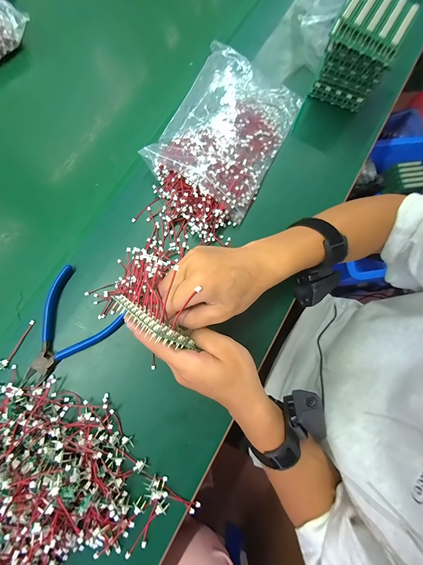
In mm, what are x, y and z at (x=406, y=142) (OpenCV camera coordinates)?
(567, -408, 687)

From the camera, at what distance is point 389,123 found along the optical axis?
942mm

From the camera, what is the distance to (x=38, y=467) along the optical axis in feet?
0.817

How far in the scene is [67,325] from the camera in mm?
307

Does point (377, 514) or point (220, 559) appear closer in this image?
point (377, 514)

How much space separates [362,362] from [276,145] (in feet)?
1.134

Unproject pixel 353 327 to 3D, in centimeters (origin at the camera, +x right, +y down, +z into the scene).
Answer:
(21.5, 6.8, 35.7)

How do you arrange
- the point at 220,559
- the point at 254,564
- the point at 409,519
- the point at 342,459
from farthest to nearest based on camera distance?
the point at 254,564
the point at 220,559
the point at 342,459
the point at 409,519

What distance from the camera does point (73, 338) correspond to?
300mm

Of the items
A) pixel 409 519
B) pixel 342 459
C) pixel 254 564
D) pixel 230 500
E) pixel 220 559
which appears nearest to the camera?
pixel 409 519

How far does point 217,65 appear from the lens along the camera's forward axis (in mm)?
390

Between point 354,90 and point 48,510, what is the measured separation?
26.14 inches

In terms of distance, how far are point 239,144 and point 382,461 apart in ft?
1.421

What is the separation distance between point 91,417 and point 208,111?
0.468 meters

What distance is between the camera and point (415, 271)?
0.901 ft

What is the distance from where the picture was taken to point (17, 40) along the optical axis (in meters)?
0.391

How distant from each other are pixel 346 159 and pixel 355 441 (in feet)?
1.426

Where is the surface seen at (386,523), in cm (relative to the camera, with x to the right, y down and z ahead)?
(15.4, 21.1, 20.7)

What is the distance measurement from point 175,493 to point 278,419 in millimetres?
152

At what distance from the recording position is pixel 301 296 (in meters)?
0.288

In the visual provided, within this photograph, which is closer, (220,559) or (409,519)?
(409,519)

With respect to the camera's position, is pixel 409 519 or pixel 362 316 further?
pixel 362 316

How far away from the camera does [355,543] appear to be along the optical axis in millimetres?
214
